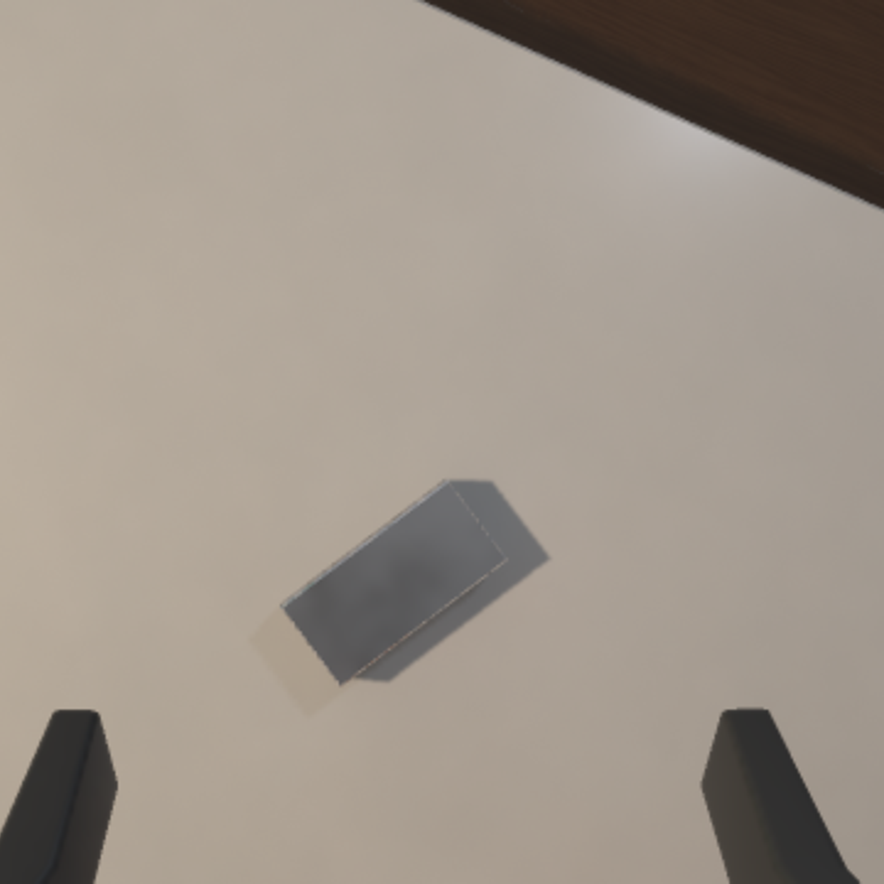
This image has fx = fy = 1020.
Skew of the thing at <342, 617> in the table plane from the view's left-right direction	37 degrees
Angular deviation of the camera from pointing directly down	5 degrees
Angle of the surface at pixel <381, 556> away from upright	90 degrees
